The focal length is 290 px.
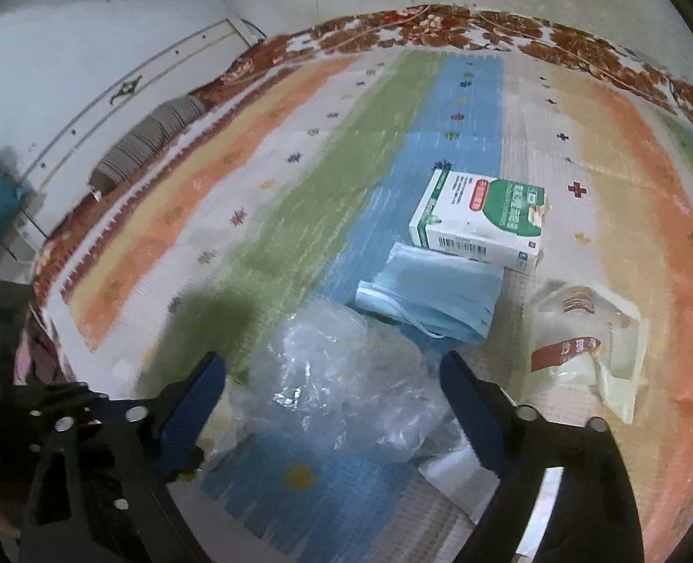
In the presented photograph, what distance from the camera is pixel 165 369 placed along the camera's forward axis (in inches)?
8.26

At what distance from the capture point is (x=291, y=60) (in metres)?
0.711

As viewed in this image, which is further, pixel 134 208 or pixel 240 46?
pixel 240 46

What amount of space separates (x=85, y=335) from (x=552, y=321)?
0.476 m

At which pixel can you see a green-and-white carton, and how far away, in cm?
[481, 220], 19.0 cm

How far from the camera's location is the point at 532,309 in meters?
0.167

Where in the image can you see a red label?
[584,343]

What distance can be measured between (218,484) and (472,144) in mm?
392

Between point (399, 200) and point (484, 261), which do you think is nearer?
point (484, 261)

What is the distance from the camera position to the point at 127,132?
66.8 centimetres

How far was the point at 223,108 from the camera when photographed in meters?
0.605

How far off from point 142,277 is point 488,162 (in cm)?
41.3

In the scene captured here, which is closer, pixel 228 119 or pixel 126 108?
pixel 228 119

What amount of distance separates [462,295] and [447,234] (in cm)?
4.5

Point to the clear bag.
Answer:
[339, 376]

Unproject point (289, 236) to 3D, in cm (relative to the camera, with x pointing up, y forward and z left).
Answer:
(4.2, 26.4, 5.3)

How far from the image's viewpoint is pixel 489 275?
19.4 centimetres

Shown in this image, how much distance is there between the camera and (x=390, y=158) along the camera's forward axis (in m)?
0.298

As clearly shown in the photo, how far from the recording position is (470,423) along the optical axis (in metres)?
0.079

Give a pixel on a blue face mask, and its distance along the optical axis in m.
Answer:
(434,297), 0.190 m

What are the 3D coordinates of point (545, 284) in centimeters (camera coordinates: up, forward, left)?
(-0.2, 17.6, -14.5)
